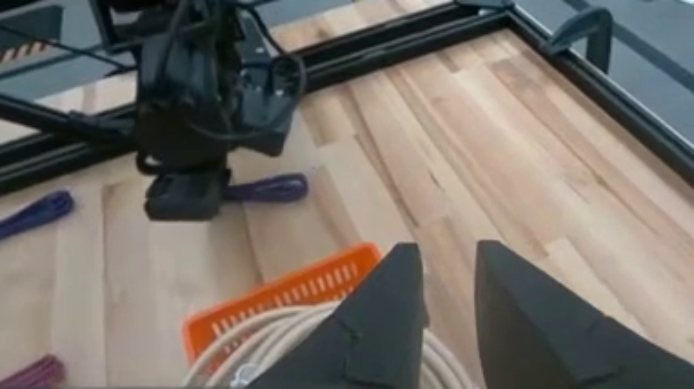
(1) Is the orange basket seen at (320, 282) positioned to the left or right of the gripper in this frame?
Solution: Left, I think.
(2) If the gripper moves 0.1 m in the direction it points, is it still short of the orange basket, or not?
Solution: yes
(3) How far up or down in the gripper frame must the TCP shift to be aligned with the orange basket?
Solution: It's 0.195 m down.
